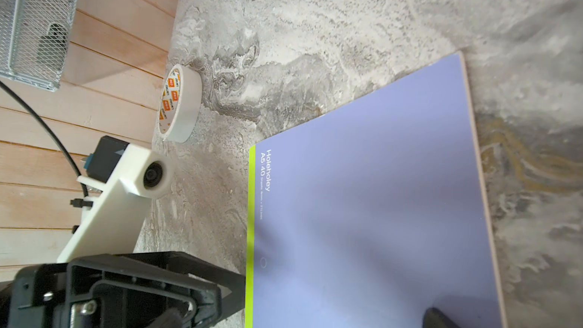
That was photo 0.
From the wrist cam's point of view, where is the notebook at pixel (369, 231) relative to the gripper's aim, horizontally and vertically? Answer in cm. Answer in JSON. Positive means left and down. {"left_cm": -3.1, "down_cm": -1.0}
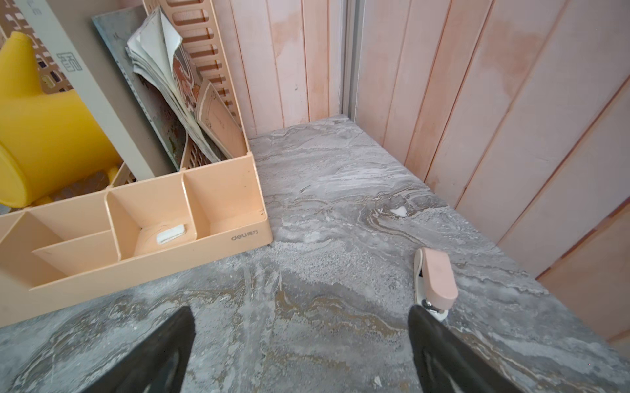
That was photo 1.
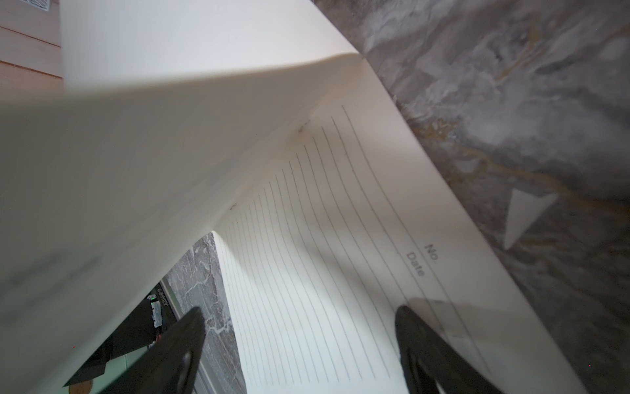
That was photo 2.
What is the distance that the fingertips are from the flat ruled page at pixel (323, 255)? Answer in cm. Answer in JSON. {"answer_cm": 4.0}
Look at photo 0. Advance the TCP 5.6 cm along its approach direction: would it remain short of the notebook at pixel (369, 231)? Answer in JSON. {"answer": false}
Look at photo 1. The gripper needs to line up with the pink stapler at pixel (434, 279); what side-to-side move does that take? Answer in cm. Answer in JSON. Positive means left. {"left_cm": -12.7}
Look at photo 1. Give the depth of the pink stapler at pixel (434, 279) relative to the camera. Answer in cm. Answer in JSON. {"answer_cm": 21.5}
